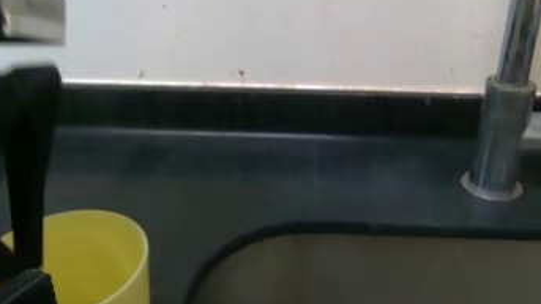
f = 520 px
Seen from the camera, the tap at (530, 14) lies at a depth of 341 millimeters.
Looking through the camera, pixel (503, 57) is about 365 millimeters away.
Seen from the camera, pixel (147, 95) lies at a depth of 506 millimeters.
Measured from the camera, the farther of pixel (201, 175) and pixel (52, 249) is pixel (201, 175).
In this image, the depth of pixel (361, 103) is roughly 480 millimeters.
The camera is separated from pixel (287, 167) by 456 millimeters.
